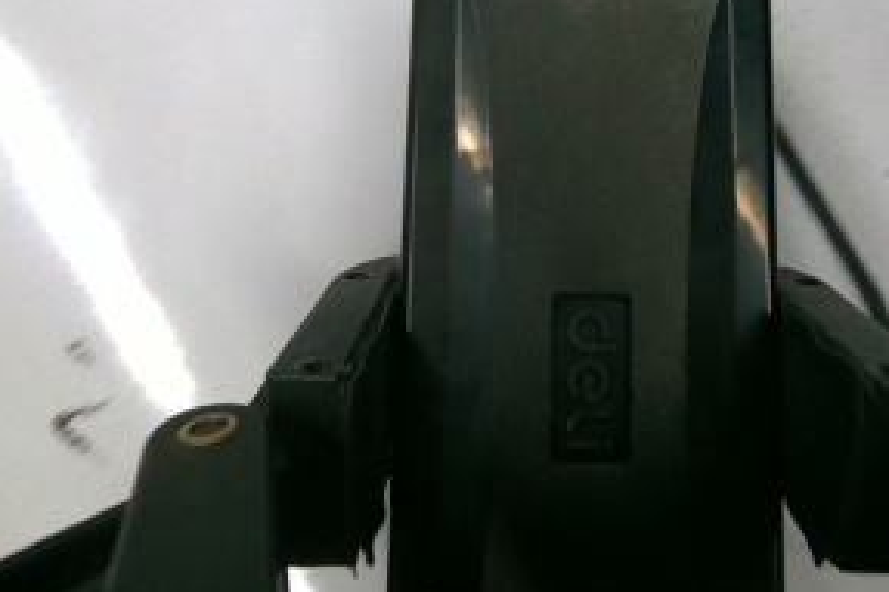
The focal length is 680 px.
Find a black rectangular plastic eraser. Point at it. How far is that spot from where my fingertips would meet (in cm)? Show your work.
Where the fingertips would meet: at (557, 296), depth ≈ 11.2 cm
Black rectangular plastic eraser: at (583, 497), depth ≈ 7.2 cm
Forward = object depth - fingertip depth = 7.2 - 11.2 = -4.0 cm
Right of the fingertips ≈ 0.0 cm
Down from the fingertips ≈ 1.9 cm
Straight-line distance = sqrt(forward^2 + right^2 + down^2) = sqrt((-4.0)^2 + 0.0^2 + 1.9^2) = 4.4 cm
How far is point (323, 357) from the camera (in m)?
0.066
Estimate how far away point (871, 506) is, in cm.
6.4
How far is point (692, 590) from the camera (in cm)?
7.2
